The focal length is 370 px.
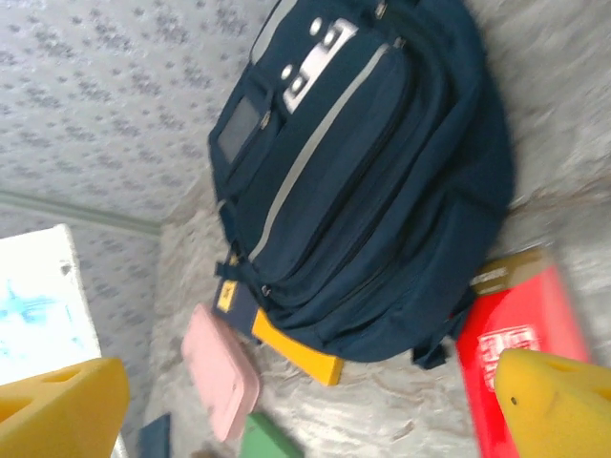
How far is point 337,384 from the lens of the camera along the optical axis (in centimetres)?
34.8

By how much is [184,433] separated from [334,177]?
0.513 m

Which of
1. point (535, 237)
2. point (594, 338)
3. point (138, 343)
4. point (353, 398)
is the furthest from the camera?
point (138, 343)

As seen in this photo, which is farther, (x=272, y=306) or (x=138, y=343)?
(x=138, y=343)

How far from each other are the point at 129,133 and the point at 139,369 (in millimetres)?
494

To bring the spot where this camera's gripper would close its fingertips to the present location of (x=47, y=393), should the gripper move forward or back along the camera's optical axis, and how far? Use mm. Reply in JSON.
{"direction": "back", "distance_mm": 22}

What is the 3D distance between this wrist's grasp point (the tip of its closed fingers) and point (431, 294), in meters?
0.158

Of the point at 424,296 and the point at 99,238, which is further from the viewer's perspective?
the point at 99,238

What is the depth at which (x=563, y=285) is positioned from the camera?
0.217 meters

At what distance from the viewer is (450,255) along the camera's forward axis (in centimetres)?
23.0

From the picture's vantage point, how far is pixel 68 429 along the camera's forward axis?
0.237ft

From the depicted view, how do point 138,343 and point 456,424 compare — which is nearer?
point 456,424

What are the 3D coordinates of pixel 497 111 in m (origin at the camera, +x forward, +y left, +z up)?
(0.254, -0.131, 0.081)

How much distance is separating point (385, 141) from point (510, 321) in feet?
0.473

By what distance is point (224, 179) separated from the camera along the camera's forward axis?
20.03 inches

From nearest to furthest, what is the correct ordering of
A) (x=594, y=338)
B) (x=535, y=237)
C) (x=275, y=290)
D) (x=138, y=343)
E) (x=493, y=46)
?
(x=594, y=338)
(x=535, y=237)
(x=493, y=46)
(x=275, y=290)
(x=138, y=343)

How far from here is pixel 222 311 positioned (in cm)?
53.5

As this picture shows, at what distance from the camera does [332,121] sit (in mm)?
305

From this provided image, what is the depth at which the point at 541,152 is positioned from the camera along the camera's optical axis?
0.811 ft

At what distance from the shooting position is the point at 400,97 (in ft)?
0.853

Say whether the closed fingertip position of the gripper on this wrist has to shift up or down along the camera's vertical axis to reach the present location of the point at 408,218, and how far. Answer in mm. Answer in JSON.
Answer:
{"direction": "up", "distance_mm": 42}

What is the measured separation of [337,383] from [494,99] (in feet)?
0.883

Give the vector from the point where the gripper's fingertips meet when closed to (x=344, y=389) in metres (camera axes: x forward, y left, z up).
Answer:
(0.247, -0.033, -0.112)

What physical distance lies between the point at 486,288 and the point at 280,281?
0.557 feet

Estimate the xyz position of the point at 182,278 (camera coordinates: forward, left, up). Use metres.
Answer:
(0.743, 0.248, -0.097)

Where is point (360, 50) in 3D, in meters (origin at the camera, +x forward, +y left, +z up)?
(0.323, -0.047, 0.157)

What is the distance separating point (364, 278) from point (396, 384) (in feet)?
0.338
